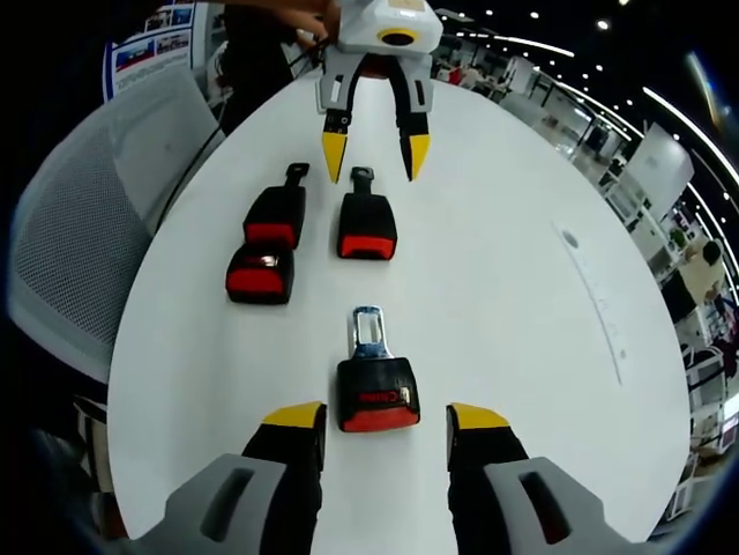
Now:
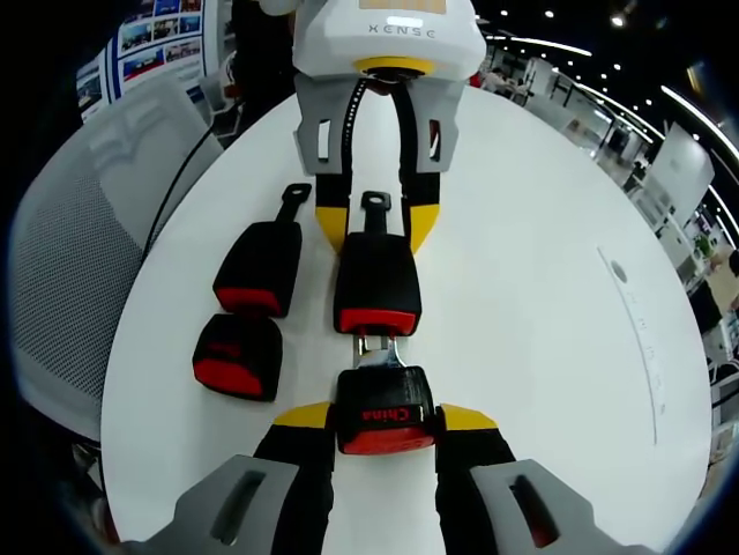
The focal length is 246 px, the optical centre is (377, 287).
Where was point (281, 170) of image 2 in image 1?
[284, 149]
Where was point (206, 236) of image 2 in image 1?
[223, 199]
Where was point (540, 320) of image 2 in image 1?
[491, 262]
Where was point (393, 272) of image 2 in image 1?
[375, 215]
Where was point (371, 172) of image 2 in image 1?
[356, 155]
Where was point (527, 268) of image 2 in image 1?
[480, 226]
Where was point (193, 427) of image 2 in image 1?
[215, 337]
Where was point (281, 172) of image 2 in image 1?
[284, 151]
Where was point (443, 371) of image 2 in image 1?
[414, 286]
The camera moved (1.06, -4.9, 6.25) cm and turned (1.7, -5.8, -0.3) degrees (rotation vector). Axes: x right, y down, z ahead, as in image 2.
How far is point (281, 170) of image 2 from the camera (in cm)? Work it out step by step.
Match in image 1: (284, 149)
Lens distortion: too large to triangulate
Estimated depth ≈ 26.6 cm
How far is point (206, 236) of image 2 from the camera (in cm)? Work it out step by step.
Match in image 1: (223, 199)
Lens distortion: too large to triangulate
Estimated depth ≈ 19.7 cm
